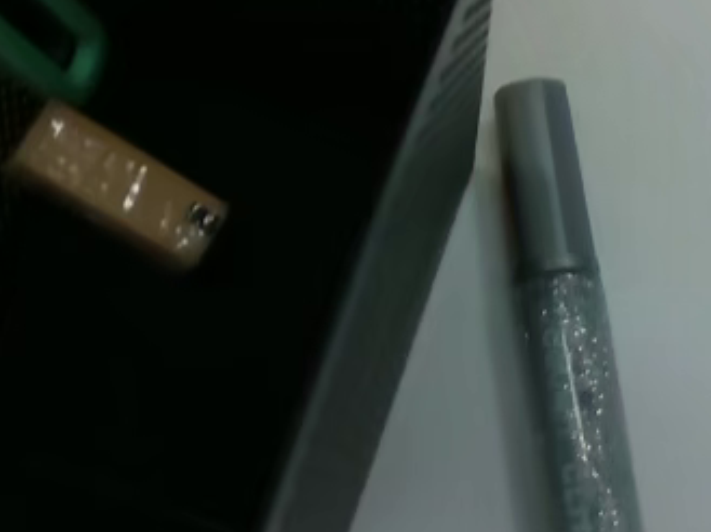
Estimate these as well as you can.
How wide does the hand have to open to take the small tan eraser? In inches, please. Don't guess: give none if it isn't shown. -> Around 0.5 inches
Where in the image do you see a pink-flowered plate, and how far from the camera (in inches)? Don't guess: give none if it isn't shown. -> none
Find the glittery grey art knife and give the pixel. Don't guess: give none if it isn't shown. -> (582, 381)
